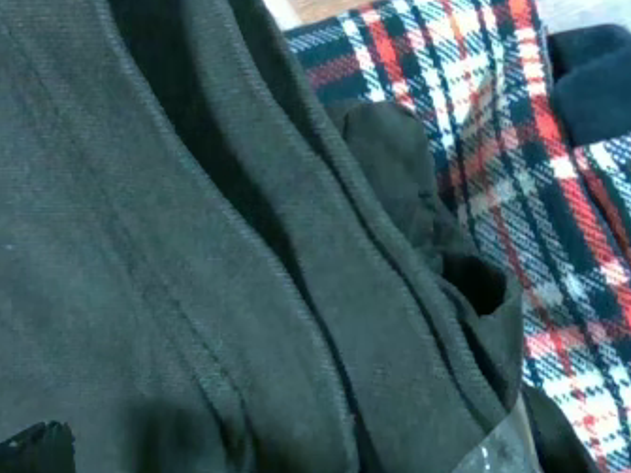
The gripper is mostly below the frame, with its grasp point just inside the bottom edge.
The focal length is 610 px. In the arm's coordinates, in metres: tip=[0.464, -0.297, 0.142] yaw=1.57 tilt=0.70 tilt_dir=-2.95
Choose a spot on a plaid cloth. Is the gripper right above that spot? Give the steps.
Plaid cloth: pixel (437, 48)
Spot straight below the gripper: (432, 411)
Offset right in the image ~ 0.009 m
Offset up in the image ~ 0.097 m
Image right, in the arm's axes = (cos(yaw), sin(yaw)) = (cos(1.57), sin(1.57)) = (0.001, 1.000)
Image up, in the arm's axes = (-sin(yaw), cos(yaw)) = (-1.000, 0.001)
Move = offset right * image right + offset up * image up = 0.009 * (0.001, 1.000) + 0.097 * (-1.000, 0.001) = (-0.097, 0.009) m
Target = tip + move = (0.464, -0.297) + (-0.097, 0.009) = (0.367, -0.288) m
Distance to move = sqrt((-0.097)**2 + 0.009**2) = 0.097 m
Lined up (within 0.02 m)? 0.097 >= 0.02, so no
